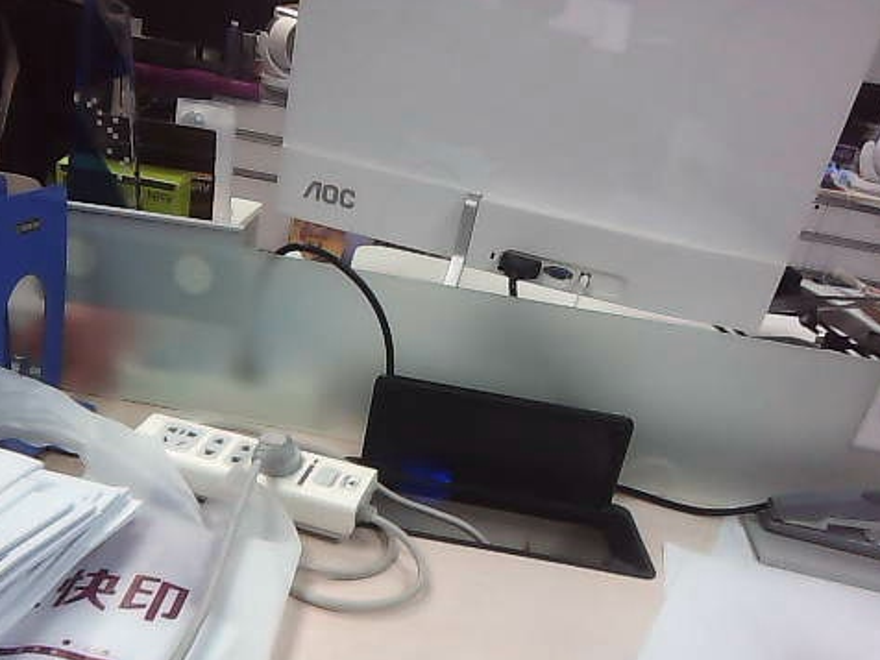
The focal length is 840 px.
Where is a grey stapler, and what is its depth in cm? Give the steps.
Position in the image: (856, 522)
Endpoints: (837, 547), (850, 491)
Size in pixels = √((850 - 837)² + (547 - 491)²) = 57 px
Physical size ≈ 5.1 cm
Depth = focal length × physical size / size in pixels = 840 × 5.1 / 57 = 75.2 cm
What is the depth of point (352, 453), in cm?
78.9
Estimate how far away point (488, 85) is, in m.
0.849
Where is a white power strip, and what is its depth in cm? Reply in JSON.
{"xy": [324, 494], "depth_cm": 62.5}
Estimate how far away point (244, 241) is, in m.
0.739
